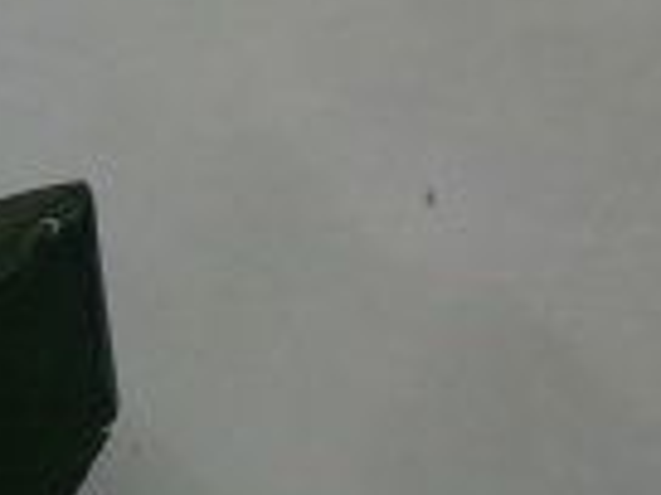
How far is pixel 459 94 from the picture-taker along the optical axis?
0.470 ft

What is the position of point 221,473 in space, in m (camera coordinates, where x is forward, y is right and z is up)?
(0.129, -0.012, -0.026)

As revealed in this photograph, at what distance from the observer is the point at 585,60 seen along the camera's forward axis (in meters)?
0.14

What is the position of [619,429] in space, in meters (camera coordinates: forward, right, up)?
(0.120, 0.034, -0.021)

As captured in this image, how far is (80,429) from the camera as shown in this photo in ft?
0.30

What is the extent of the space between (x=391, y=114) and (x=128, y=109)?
0.04 meters

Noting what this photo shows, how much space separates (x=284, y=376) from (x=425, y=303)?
0.02 metres

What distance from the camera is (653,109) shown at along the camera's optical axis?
0.446ft

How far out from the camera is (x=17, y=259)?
0.274ft

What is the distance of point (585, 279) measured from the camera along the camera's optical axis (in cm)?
12.9

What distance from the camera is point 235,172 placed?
0.15 metres

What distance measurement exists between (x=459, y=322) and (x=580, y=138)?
0.03 meters

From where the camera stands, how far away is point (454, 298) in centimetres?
13.1

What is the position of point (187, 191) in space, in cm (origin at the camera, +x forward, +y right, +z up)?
(14.6, -1.8, 0.8)

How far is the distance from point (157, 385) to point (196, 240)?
19 millimetres

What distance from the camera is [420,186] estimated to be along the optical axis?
0.14 metres
